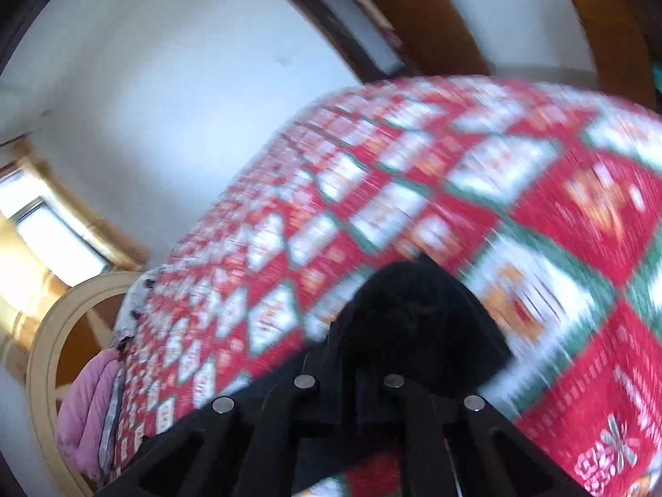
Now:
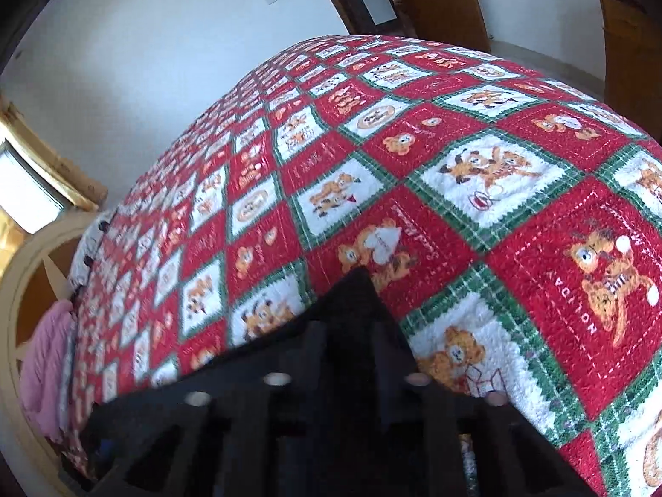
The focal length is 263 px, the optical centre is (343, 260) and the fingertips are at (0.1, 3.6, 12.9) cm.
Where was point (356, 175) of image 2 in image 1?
[400, 196]
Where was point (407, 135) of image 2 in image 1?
[434, 158]
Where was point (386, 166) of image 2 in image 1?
[424, 184]
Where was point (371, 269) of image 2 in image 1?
[432, 255]
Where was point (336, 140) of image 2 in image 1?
[377, 175]
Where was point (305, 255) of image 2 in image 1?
[371, 259]
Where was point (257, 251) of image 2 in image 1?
[324, 268]
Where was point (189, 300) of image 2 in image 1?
[257, 323]
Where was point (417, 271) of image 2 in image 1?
[467, 244]
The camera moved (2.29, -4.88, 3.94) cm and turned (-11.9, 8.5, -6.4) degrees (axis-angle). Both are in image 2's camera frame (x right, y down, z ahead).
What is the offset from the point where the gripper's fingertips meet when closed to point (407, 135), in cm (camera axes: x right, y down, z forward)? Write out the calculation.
In image 1: (434, 158)
Lens distortion: large, but it has little effect on this depth
Corrected for the turn = (434, 158) rotated by (11.9, -8.5, 6.4) degrees = (414, 105)
Shift in y = 105 - 135 = -30 px
Pixels from centre = 105 - 260 = -155 px
Depth = (focal length × move down - pixels from centre × move ahead) / shift = (263 × (-4.88) - (-155) × 3.94) / (-30) = (-1283.44 - (-610.7)) / (-30) = -672.74 / (-30) = 22.4 cm
Right of the camera ≈ 6.0 cm
Down from the camera ≈ -11.9 cm
Offset = (right, down, depth) - fingertips = (6.0, -11.9, 22.4) - (0.1, 3.6, 12.9) = (5.9, -15.5, 9.5) cm
Between the fingers? no
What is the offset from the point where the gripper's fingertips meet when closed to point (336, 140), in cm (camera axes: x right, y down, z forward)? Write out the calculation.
In image 1: (377, 175)
Lens distortion: too large to triangulate
Depth by eye ≈ 30.7 cm
Right of the camera ≈ -0.8 cm
Down from the camera ≈ -15.1 cm
Offset = (right, down, depth) - fingertips = (-0.8, -15.1, 30.7) - (0.1, 3.6, 12.9) = (-0.9, -18.7, 17.8) cm
Between the fingers? no
